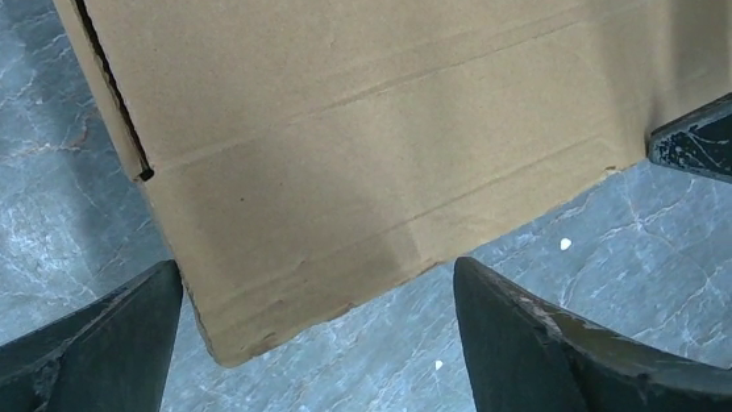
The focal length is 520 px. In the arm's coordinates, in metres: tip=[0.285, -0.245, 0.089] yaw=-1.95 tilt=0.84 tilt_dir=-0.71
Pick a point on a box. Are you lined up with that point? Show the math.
Box: at (350, 84)
Going straight down, the gripper lands at: (307, 267)
Offset right in the image ≈ 0.014 m
Offset up in the image ≈ 0.054 m
Image right, in the arm's axes = (cos(yaw), sin(yaw)) = (cos(-1.95), sin(-1.95)) = (-0.370, -0.929)
Image up, in the arm's axes = (-sin(yaw), cos(yaw)) = (0.929, -0.370)
Move = offset right * image right + offset up * image up = 0.014 * (-0.370, -0.929) + 0.054 * (0.929, -0.370) = (0.045, -0.033) m
New position = tip + move = (0.285, -0.245) + (0.045, -0.033) = (0.330, -0.278) m
Length of the move = sqrt(0.045^2 + (-0.033)^2) = 0.056 m
Lined up (within 0.02 m)? 0.056 >= 0.02, so no
